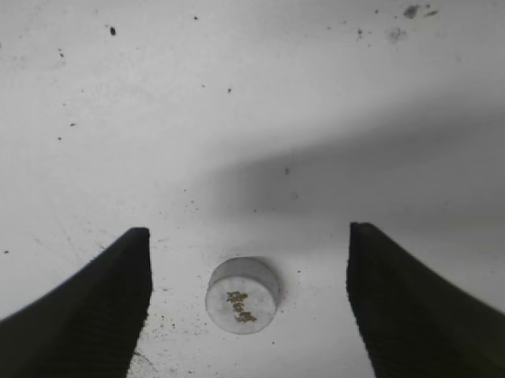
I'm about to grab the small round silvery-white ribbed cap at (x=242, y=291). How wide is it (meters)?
0.028
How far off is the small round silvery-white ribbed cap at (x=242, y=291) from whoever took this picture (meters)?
0.152
